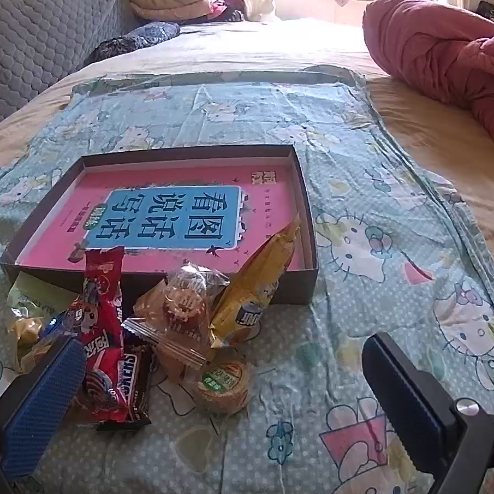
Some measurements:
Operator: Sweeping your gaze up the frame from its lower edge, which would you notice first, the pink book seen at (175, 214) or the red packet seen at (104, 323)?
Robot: the red packet
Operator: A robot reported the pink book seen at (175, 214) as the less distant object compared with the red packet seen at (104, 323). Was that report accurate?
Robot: no
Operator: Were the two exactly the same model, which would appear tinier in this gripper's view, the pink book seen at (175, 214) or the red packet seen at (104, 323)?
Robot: the pink book
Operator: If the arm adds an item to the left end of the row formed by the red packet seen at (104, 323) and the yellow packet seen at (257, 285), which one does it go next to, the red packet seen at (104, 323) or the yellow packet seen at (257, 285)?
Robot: the red packet
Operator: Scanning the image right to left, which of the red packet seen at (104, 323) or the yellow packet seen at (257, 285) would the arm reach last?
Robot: the red packet
